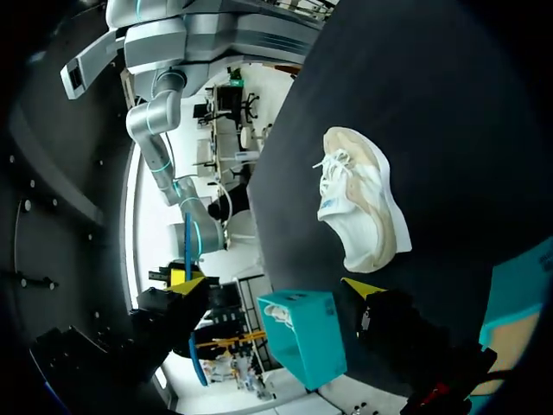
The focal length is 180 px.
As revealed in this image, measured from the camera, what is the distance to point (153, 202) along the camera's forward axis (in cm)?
301.1

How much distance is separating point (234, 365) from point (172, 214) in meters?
3.03

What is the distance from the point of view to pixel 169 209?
308.7cm

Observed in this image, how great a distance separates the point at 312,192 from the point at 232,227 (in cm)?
311.2

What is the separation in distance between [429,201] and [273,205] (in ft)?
2.13

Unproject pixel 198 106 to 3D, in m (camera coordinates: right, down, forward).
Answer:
(-2.084, -2.859, 4.047)

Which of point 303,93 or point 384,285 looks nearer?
point 384,285

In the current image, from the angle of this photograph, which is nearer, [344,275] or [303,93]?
[344,275]

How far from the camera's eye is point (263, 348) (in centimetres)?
266.7

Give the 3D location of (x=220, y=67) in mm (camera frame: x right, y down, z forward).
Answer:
(-235, -624, 582)

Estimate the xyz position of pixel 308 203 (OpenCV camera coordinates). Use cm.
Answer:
(10.0, -2.6, 54.8)

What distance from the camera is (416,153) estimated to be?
0.22m

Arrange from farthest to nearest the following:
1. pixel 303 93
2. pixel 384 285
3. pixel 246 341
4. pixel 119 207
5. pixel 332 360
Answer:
pixel 119 207 > pixel 246 341 > pixel 303 93 > pixel 332 360 > pixel 384 285

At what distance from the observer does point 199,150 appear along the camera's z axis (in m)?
3.77

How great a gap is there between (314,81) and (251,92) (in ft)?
12.44

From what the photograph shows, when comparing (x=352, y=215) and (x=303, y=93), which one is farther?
(x=303, y=93)

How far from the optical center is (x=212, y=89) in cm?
405.2

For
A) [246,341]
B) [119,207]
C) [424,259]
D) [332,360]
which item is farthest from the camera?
[119,207]

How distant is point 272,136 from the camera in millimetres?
731

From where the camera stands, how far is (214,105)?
3682 mm

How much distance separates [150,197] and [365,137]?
3.80 m

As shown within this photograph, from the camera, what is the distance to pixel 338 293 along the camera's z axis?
0.44m

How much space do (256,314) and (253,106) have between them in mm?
4056
